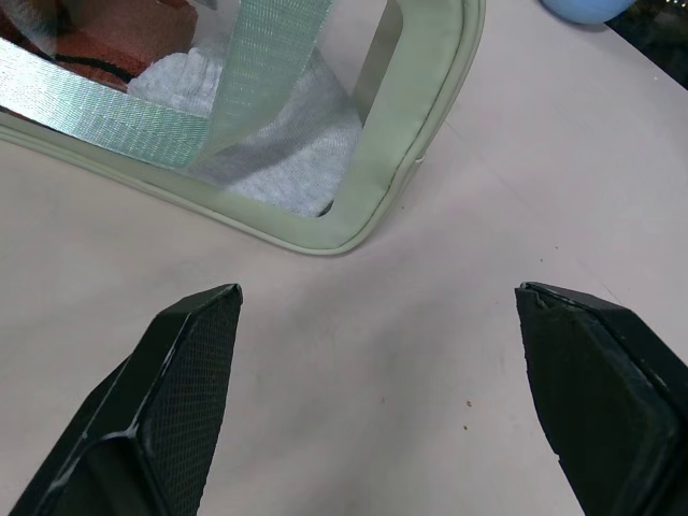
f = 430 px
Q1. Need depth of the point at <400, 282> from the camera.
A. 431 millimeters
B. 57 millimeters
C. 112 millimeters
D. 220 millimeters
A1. D.

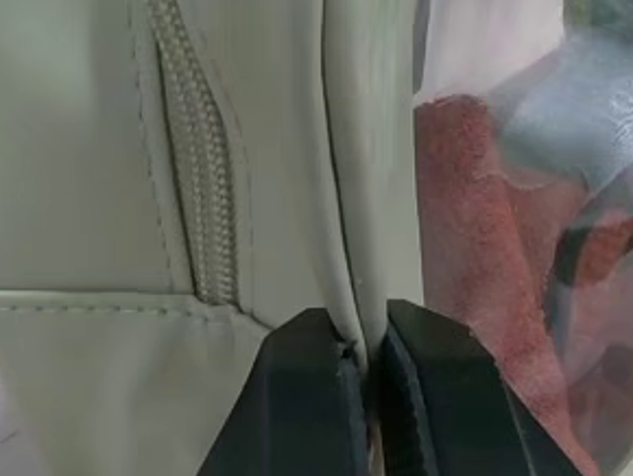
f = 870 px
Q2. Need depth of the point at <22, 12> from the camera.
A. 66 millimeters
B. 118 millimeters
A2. B.

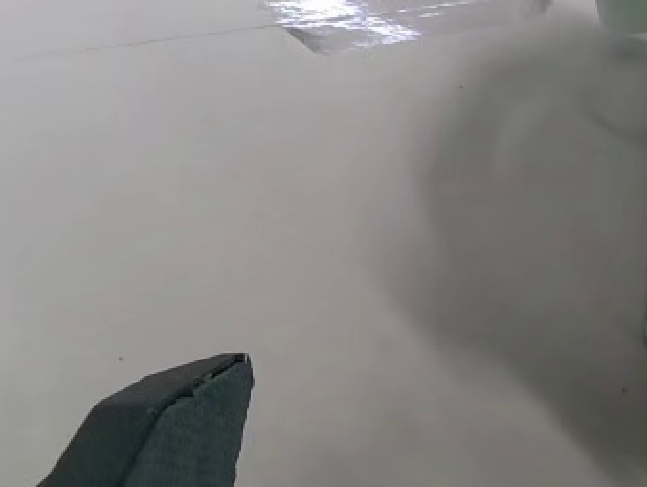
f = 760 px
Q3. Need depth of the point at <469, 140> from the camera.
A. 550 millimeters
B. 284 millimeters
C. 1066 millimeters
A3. B.

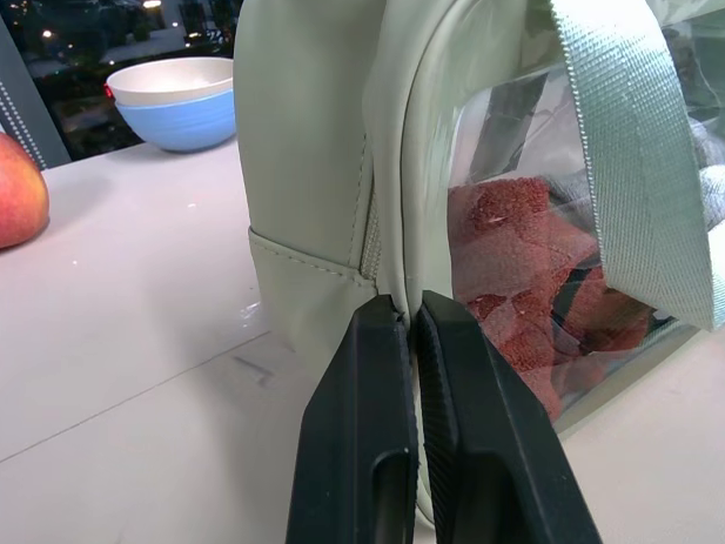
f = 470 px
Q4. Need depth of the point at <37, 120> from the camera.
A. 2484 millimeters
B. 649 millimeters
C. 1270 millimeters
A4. B.

